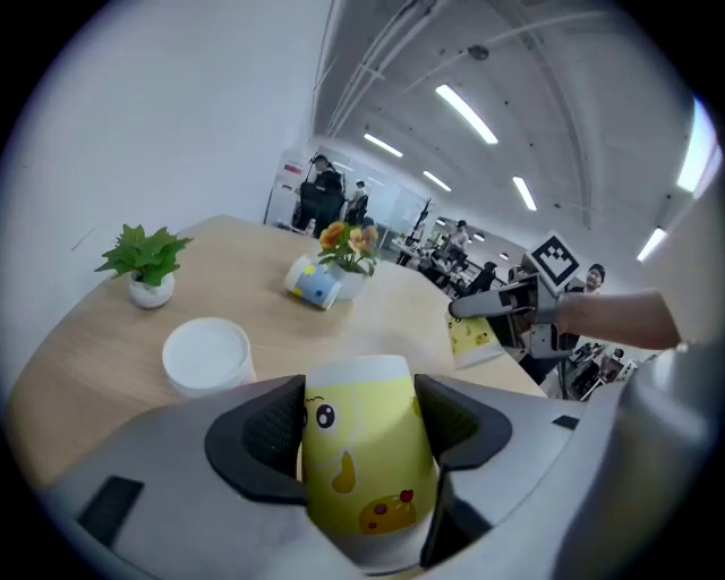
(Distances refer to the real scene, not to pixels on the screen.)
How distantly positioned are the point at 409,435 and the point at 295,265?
263mm

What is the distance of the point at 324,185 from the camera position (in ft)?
5.379

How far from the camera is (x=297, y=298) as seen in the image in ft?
0.980

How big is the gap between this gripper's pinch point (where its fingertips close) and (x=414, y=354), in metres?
0.214

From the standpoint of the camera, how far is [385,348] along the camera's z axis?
280mm

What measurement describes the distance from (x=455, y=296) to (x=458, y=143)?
12.411 ft

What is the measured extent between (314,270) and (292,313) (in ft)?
0.259

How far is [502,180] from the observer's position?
3.301 meters

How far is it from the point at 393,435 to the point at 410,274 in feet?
2.581

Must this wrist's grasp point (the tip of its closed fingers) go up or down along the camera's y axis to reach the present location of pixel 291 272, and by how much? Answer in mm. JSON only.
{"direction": "up", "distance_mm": 84}

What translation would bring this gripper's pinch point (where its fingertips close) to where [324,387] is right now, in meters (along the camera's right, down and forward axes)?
(-0.031, 0.005, -0.016)

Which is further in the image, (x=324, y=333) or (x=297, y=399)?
(x=324, y=333)

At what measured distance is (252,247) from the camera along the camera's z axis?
0.394m

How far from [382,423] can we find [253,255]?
42.2 cm

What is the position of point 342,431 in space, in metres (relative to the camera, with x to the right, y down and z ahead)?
(-0.011, 0.076, 0.077)

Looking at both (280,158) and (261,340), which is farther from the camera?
(280,158)

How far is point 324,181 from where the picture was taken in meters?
1.638

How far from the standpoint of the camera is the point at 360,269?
330 mm

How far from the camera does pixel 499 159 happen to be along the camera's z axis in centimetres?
276.0

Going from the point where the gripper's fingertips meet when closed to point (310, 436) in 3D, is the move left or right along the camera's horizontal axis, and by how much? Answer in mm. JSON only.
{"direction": "left", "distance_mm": 39}

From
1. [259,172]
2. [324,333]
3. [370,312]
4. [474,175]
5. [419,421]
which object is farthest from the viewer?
[474,175]

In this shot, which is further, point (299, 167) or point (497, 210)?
point (497, 210)

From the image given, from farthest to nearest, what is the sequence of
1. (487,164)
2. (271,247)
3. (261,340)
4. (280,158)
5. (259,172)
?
(487,164) → (280,158) → (259,172) → (271,247) → (261,340)

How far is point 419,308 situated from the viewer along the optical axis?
0.492m

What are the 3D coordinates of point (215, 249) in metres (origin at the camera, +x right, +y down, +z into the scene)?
(-0.334, -0.095, 0.314)

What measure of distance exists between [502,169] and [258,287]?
17.875 feet

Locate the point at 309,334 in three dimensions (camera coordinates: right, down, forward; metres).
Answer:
(-0.076, 0.063, 0.239)
